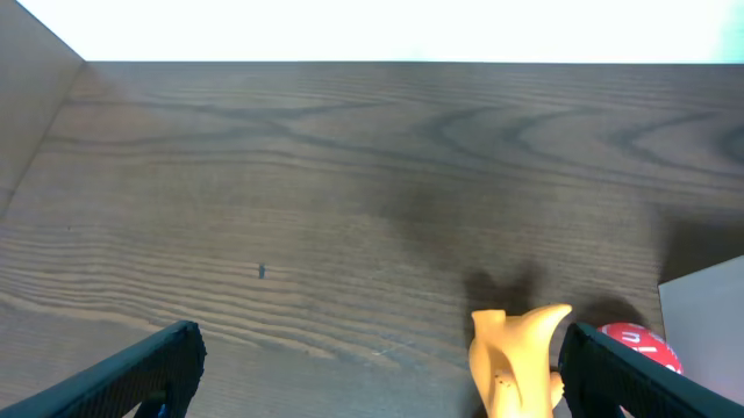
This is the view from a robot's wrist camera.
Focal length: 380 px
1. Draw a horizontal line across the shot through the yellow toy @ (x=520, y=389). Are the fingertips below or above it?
above
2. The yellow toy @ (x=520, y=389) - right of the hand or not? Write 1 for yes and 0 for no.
1
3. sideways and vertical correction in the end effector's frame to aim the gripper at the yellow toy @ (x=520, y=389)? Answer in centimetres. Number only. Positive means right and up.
(10.0, -15.1)
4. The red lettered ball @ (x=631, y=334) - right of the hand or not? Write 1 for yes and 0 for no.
1
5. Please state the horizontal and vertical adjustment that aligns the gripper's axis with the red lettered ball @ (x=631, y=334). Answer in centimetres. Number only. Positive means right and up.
(18.6, -12.8)
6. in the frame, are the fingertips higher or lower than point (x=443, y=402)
higher
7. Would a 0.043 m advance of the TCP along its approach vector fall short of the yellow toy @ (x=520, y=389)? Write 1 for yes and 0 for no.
1
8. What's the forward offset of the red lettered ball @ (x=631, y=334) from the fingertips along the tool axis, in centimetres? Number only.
13.2
